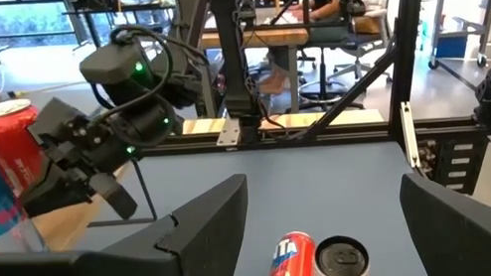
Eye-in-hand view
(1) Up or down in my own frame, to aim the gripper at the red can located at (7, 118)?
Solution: Down.
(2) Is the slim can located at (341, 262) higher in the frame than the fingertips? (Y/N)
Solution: N.
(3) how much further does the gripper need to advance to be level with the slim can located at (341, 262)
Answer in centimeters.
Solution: 15.2 centimeters.
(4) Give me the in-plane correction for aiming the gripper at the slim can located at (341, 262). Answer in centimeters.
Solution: Right by 3.5 centimeters; down by 16.9 centimeters.
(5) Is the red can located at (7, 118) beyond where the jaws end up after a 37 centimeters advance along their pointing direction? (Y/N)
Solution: N.
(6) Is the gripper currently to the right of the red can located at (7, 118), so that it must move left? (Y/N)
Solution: Y.
